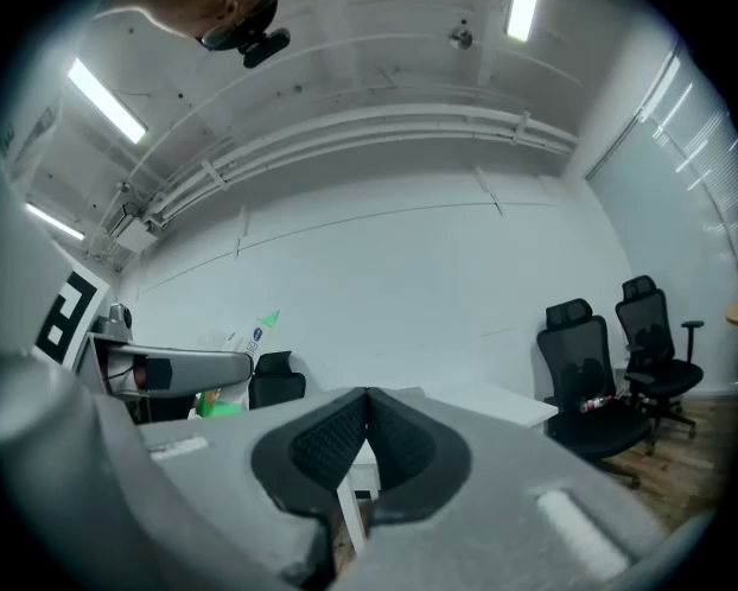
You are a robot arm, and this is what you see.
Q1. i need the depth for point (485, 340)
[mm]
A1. Maybe 1076 millimetres.

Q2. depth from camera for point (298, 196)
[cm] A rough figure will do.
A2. Looks like 161 centimetres.

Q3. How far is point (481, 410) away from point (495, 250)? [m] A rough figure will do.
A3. Around 1.17 metres.

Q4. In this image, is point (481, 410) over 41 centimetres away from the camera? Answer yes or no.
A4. Yes

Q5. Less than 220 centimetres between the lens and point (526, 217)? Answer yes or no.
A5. Yes

